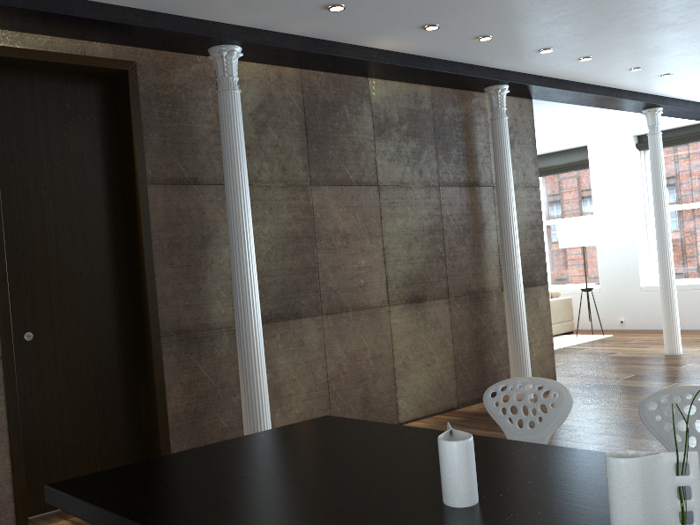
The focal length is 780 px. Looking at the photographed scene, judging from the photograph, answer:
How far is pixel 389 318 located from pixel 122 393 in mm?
2295

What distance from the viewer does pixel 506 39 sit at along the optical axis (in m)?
6.03

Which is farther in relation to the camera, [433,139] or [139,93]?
[433,139]

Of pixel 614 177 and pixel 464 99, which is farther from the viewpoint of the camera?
pixel 614 177

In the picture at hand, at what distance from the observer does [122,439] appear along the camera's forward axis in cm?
514

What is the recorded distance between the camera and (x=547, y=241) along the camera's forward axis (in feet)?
44.4

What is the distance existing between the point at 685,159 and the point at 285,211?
8.09 meters

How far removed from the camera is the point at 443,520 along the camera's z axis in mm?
1854

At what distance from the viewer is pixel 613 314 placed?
12.3m

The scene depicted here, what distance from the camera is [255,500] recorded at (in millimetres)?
2147

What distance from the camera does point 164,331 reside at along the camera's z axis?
16.8 ft

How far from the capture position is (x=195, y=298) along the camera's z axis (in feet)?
17.4

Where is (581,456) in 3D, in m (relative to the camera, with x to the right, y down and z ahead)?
(0.68, 0.58, 2.31)

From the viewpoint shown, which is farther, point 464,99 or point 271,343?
point 464,99

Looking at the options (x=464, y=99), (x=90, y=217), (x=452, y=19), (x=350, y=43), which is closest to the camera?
(x=90, y=217)

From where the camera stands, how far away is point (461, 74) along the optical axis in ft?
21.7

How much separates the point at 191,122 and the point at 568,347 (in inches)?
276

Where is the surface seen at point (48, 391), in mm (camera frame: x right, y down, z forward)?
(-1868, 801, 4845)

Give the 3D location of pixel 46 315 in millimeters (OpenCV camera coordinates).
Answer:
(-1890, 332, 4862)

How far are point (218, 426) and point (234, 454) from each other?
272 cm

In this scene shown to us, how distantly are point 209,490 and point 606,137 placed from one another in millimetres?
11162

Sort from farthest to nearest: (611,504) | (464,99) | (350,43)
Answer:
(464,99) > (350,43) > (611,504)

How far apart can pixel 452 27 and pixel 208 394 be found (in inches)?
122
